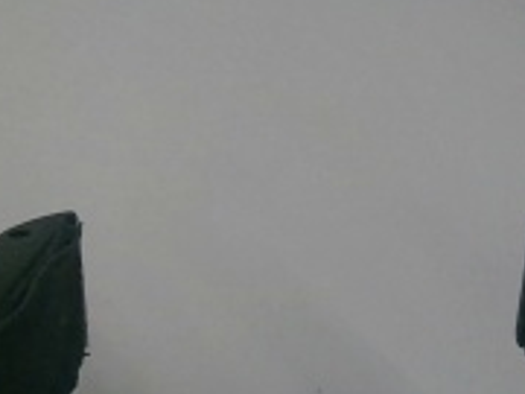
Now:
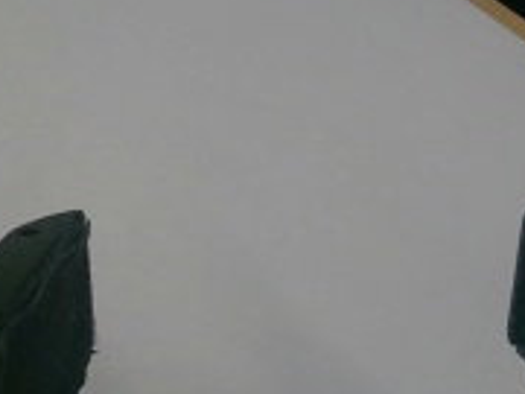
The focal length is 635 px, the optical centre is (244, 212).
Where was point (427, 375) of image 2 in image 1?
[426, 294]
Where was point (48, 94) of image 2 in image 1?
[35, 16]
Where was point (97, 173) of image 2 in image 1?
[90, 95]
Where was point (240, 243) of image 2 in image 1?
[238, 166]
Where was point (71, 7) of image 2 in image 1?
out of view
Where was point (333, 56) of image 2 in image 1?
out of view
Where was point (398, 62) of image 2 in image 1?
out of view
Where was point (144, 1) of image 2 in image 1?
out of view
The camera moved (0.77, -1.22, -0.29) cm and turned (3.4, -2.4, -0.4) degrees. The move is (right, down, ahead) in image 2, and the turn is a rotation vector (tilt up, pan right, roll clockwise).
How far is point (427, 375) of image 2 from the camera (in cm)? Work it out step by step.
In image 1: (426, 294)
Lens distortion: small
Without the rotation = (426, 294) rotated by (-3.4, 2.4, 0.4) degrees = (456, 335)
Disparity in y = 335 - 375 = -40 px
Pixels from centre = 335 - 212 = 123 px
Depth = (focal length · move down - pixels from centre · move ahead) / disparity = (635 · (-1.22) - 123 · (-0.29)) / (-40) = (-774.7 - (-35.67)) / (-40) = -739.03 / (-40) = 18.5 cm
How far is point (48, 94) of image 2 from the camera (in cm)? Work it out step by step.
In image 1: (35, 16)
Lens distortion: small
Without the rotation = (35, 16) rotated by (-3.4, 2.4, 0.4) degrees = (68, 57)
Disparity in y = 57 - 94 = -37 px
Pixels from centre = 57 - 212 = -155 px
Depth = (focal length · move down - pixels from centre · move ahead) / disparity = (635 · (-1.22) - (-155) · (-0.29)) / (-37) = (-774.7 - 44.95) / (-37) = -819.65 / (-37) = 22.2 cm
